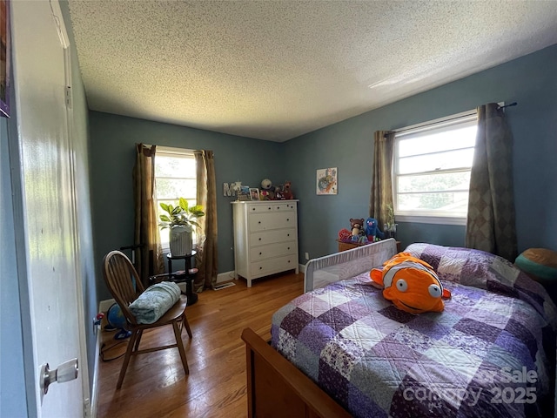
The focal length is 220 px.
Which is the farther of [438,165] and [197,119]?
[197,119]

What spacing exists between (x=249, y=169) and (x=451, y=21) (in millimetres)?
2961

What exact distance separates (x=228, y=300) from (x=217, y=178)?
182cm

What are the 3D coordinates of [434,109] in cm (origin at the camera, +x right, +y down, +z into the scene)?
(163, -104, 234)

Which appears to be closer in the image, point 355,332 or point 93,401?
point 355,332

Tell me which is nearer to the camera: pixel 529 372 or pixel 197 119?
pixel 529 372

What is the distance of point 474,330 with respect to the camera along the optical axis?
1.10 m

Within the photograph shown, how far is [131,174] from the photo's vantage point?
2.86 m

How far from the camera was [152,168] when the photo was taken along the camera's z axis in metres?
2.87

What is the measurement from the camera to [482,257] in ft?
5.63

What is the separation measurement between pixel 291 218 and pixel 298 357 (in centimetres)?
279

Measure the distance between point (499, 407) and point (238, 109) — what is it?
295 cm

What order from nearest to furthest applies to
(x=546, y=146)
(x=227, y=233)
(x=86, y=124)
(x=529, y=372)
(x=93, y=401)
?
(x=529, y=372)
(x=93, y=401)
(x=546, y=146)
(x=86, y=124)
(x=227, y=233)

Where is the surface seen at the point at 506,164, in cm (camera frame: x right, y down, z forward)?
(193, -38, 190)

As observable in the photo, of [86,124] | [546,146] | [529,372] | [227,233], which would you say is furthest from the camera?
[227,233]

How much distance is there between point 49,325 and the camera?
56 cm

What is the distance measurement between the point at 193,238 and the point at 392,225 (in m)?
2.66

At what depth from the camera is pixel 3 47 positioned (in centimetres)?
39

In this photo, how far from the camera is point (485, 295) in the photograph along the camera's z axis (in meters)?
1.46

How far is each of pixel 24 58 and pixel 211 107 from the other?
225 centimetres

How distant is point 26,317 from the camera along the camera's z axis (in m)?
0.41

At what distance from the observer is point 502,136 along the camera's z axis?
74.7 inches

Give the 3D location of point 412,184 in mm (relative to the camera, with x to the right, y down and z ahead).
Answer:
(1554, -289, 2605)
